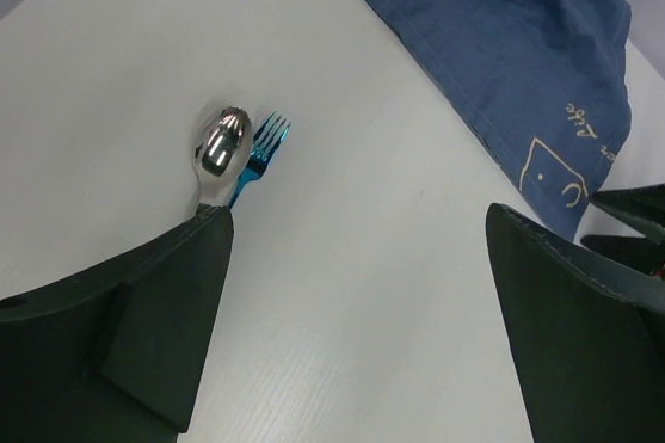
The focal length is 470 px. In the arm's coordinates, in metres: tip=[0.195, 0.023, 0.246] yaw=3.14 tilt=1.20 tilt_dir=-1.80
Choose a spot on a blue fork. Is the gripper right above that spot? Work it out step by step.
Blue fork: pixel (268, 139)
Going straight down, the gripper lands at: (206, 255)
Gap right in the image ≈ 0.041 m
Gap up in the image ≈ 0.095 m
Image right, in the arm's axes = (cos(yaw), sin(yaw)) = (cos(3.14), sin(3.14)) = (-1.000, 0.002)
Image up, in the arm's axes = (-sin(yaw), cos(yaw)) = (-0.002, -1.000)
Move = gap right * image right + gap up * image up = 0.041 * (-1.000, 0.002) + 0.095 * (-0.002, -1.000) = (-0.041, -0.095) m
Goal = tip + move = (0.195, 0.023) + (-0.041, -0.095) = (0.154, -0.072) m
Distance to move = sqrt((-0.041)^2 + (-0.095)^2) = 0.103 m
Lined up (within 0.02 m)? 0.103 >= 0.02, so no
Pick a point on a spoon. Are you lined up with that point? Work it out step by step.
Spoon: pixel (225, 137)
Going straight down, the gripper lands at: (206, 255)
Gap right in the image ≈ 0.002 m
Gap up in the image ≈ 0.086 m
Image right, in the arm's axes = (cos(yaw), sin(yaw)) = (cos(3.14), sin(3.14)) = (-1.000, 0.002)
Image up, in the arm's axes = (-sin(yaw), cos(yaw)) = (-0.002, -1.000)
Move = gap right * image right + gap up * image up = 0.002 * (-1.000, 0.002) + 0.086 * (-0.002, -1.000) = (-0.002, -0.086) m
Goal = tip + move = (0.195, 0.023) + (-0.002, -0.086) = (0.193, -0.063) m
Distance to move = sqrt((-0.002)^2 + (-0.086)^2) = 0.086 m
Lined up (within 0.02 m)? 0.086 >= 0.02, so no
